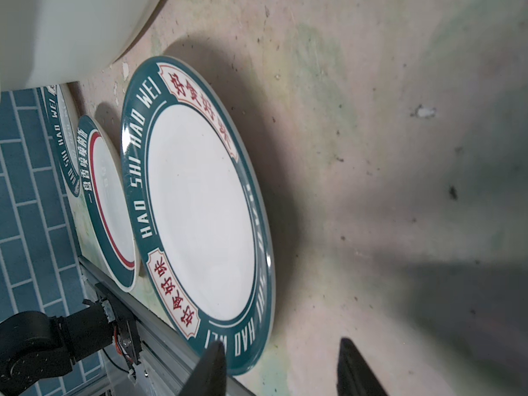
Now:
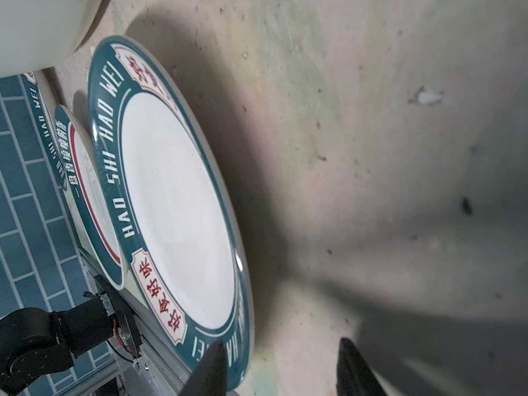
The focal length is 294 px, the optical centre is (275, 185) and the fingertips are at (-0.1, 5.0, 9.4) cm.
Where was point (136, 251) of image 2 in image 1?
[153, 251]
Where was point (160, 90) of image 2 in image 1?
[198, 102]
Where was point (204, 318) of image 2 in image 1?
[219, 311]
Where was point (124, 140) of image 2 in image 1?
[152, 146]
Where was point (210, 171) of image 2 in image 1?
[246, 168]
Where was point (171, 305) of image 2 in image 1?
[184, 302]
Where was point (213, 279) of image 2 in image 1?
[231, 273]
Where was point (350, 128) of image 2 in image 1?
[364, 135]
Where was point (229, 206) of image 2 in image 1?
[261, 198]
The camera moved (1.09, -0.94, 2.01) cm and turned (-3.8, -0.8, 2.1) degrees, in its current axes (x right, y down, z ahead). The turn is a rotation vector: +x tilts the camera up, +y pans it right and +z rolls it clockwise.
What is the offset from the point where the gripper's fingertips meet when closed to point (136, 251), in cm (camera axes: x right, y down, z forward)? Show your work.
In image 1: (153, 251)
Lens distortion: small
Without the rotation = (153, 251) rotated by (3.8, 0.8, -2.1) degrees = (161, 235)
Parallax in x = 161 - 136 = 25 px
Pixels from centre = 161 - 275 = -114 px
Depth = (focal length · move right - pixels from centre · move ahead) / parallax = (294 · 1.09 - (-114) · 2.01) / 25 = (320.46 - (-229.14)) / 25 = 549.6 / 25 = 22.0 cm
Right of the camera ≈ -10.4 cm
Down from the camera ≈ 4.6 cm
From the fingertips = (right, down, depth) - fingertips = (-10.4, 4.6, 22.0) - (-0.1, 5.0, 9.4) = (-10.3, -0.4, 12.6) cm
Between the fingers? no
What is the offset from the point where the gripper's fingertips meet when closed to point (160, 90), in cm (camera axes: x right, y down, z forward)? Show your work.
In image 1: (198, 102)
Lens distortion: small
Without the rotation = (198, 102) rotated by (3.8, 0.8, -2.1) degrees = (197, 84)
Parallax in x = 197 - 160 = 37 px
Pixels from centre = 197 - 275 = -78 px
Depth = (focal length · move right - pixels from centre · move ahead) / parallax = (294 · 1.09 - (-78) · 2.01) / 37 = (320.46 - (-156.78)) / 37 = 477.24 / 37 = 12.9 cm
Right of the camera ≈ -5.1 cm
Down from the camera ≈ -3.9 cm
From the fingertips = (right, down, depth) - fingertips = (-5.1, -3.9, 12.9) - (-0.1, 5.0, 9.4) = (-5.0, -8.9, 3.5) cm
Between the fingers? no
